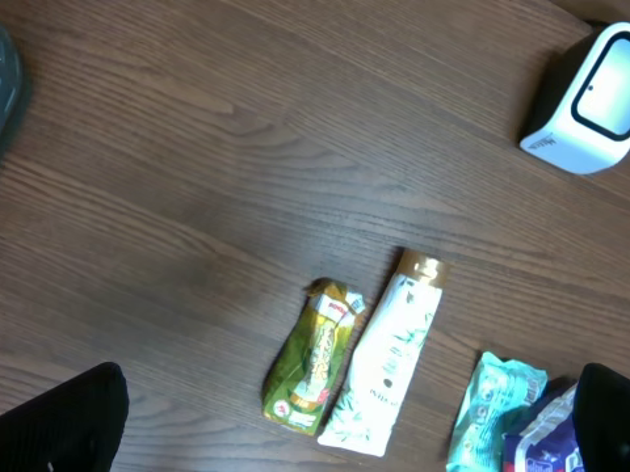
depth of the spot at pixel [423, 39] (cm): 43.2
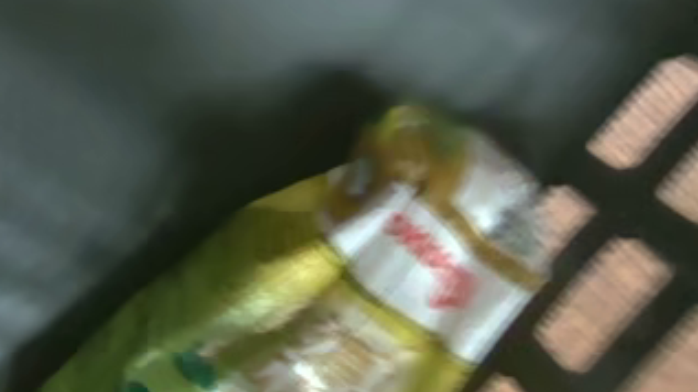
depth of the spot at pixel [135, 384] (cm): 13.1
